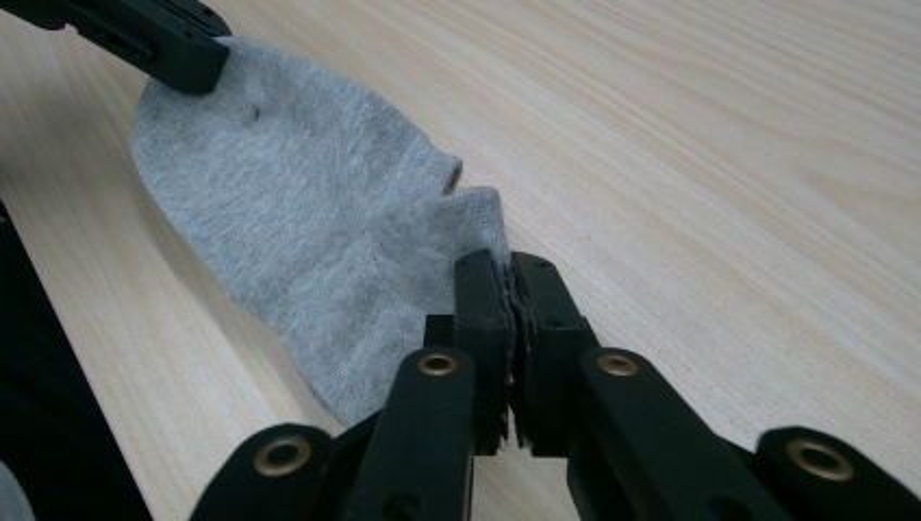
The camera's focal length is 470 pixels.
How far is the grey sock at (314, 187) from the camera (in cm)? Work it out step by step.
Real span ≈ 7.8 cm
Edges: (225, 289), (387, 105)
Span in the image = √((387 - 225)² + (289 - 105)²) = 245 px
Depth = focal length · real span / span in the image = 470 · 7.8 / 245 = 15.0 cm
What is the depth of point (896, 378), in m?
0.141
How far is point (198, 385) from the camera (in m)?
0.158
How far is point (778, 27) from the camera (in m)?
0.218
